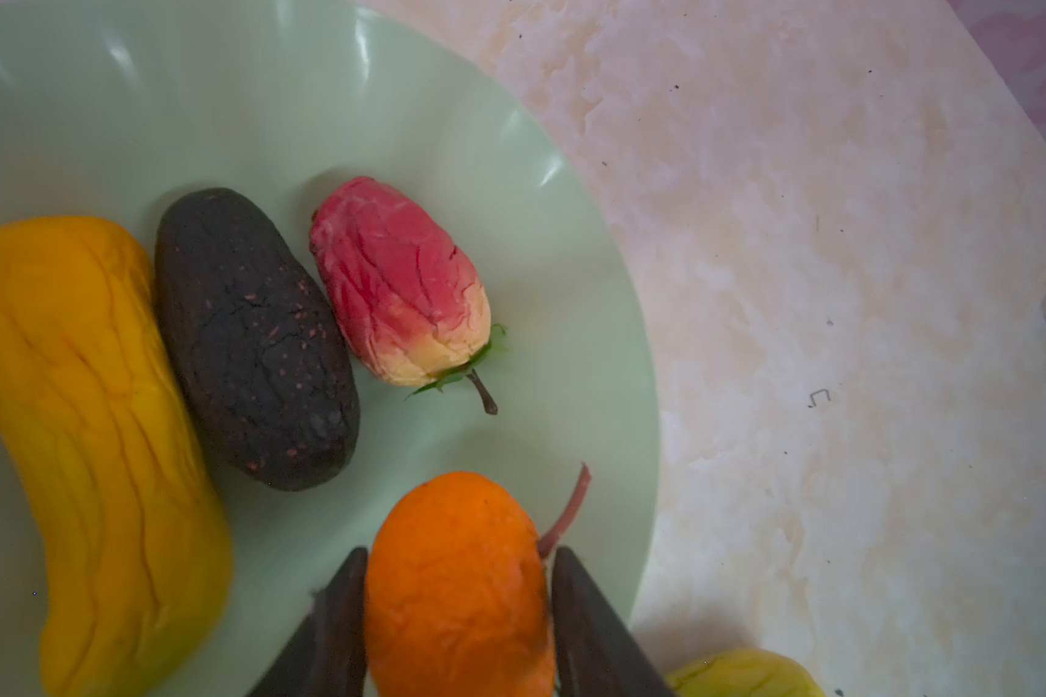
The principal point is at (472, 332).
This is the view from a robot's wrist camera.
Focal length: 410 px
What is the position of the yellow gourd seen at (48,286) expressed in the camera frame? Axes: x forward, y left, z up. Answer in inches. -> (4.0, 4.1, 0.4)
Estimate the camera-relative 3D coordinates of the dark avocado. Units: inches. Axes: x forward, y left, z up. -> (4.4, 2.2, -0.1)
